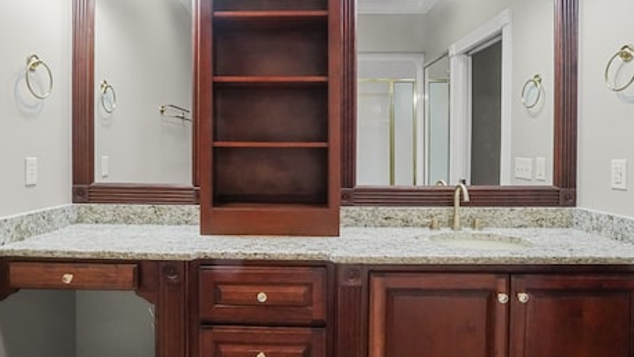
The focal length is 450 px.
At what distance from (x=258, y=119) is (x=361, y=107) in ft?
1.63

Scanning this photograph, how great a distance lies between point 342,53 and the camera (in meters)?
2.08

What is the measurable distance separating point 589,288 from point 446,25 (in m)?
1.27

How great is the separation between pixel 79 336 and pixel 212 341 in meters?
1.10

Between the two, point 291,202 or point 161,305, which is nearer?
point 161,305

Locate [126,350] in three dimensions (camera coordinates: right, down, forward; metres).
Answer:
(-0.96, 0.87, 2.27)

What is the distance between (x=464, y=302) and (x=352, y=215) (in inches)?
26.9

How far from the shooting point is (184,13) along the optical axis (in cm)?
213

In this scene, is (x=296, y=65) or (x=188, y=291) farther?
(x=296, y=65)

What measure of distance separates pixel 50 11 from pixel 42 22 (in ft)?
0.30

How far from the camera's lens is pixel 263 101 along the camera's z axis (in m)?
2.10

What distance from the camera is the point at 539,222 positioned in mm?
2143

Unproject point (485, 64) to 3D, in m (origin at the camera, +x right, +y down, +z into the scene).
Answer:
(0.81, -0.56, 2.17)

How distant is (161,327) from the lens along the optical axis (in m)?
1.59

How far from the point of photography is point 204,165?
74.7 inches

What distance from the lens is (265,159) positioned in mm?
2122

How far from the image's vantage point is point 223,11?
1.95m

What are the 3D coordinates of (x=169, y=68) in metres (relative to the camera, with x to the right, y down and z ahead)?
(-0.73, -0.54, 2.15)

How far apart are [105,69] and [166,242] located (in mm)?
1002

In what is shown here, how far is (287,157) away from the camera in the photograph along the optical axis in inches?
83.5

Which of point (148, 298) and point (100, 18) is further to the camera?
point (100, 18)
